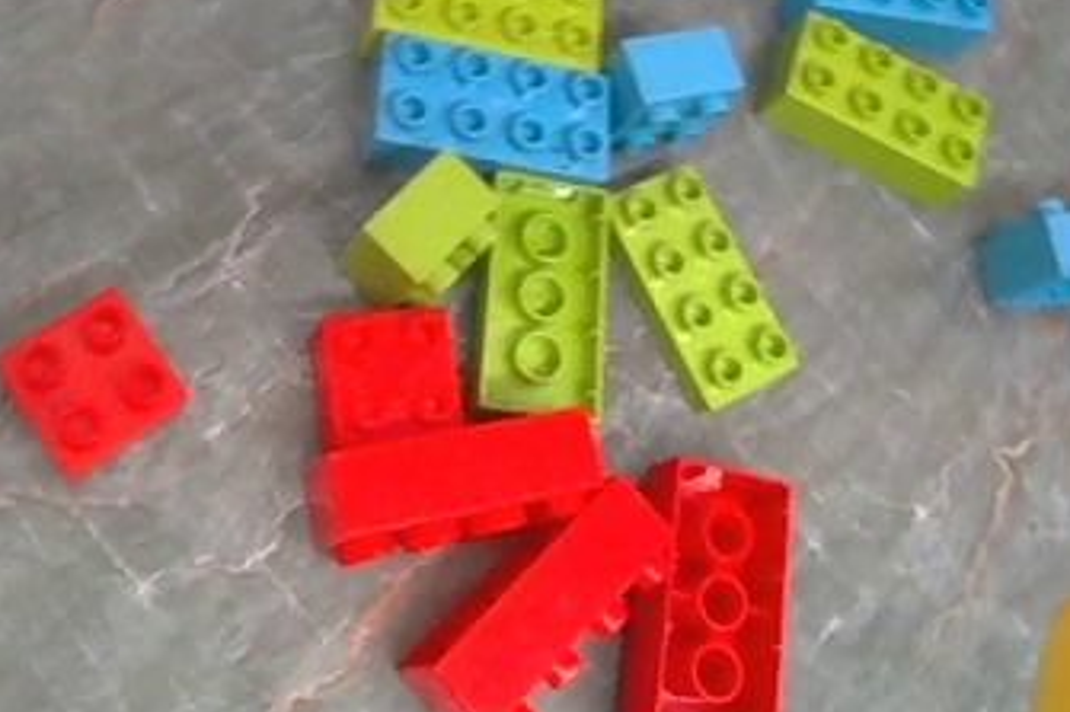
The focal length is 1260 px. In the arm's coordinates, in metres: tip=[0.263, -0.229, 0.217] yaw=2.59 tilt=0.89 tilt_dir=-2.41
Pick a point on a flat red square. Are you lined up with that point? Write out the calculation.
Flat red square: pixel (94, 381)
Going straight down, the gripper lands at: (158, 690)
Gap right in the picture ≈ -0.020 m
Gap up in the picture ≈ 0.064 m
Picture right, in the arm's axes = (cos(yaw), sin(yaw)) = (cos(2.59), sin(2.59)) = (-0.852, 0.524)
Picture up, in the arm's axes = (-sin(yaw), cos(yaw)) = (-0.524, -0.852)
Move = gap right × picture right + gap up × picture up = -0.020 × (-0.852, 0.524) + 0.064 × (-0.524, -0.852) = (-0.016, -0.065) m
New position = tip + move = (0.263, -0.229) + (-0.016, -0.065) = (0.247, -0.294) m
Distance to move = √((-0.016)² + (-0.065)²) = 0.067 m
Lined up (within 0.02 m)? 0.067 ≥ 0.02, so no
